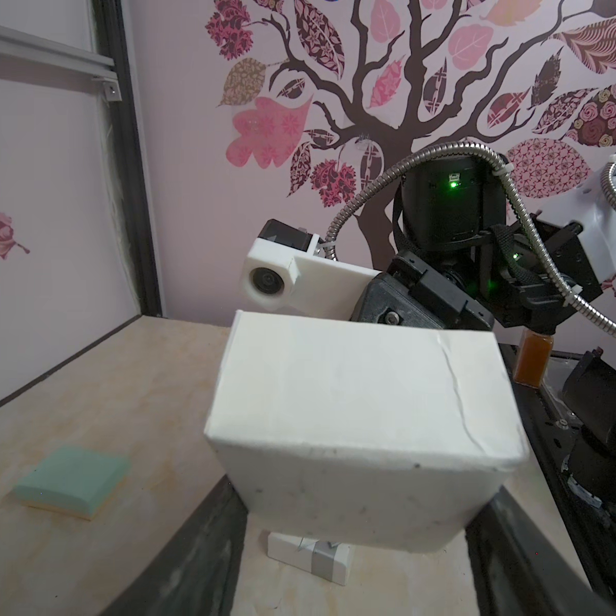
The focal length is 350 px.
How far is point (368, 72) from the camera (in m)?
0.564
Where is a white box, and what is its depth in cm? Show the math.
Position in the image: (364, 430)
Endpoints: (207, 421), (528, 448)
Size in the image = sqrt((528 - 207)^2 + (448 - 421)^2) = 322 px
Physical size ≈ 6.5 cm
Distance from the camera = focal length * physical size / size in the image = 350 * 6.5 / 322 = 7.1 cm
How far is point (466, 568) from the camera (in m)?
0.326
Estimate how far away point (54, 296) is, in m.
0.563
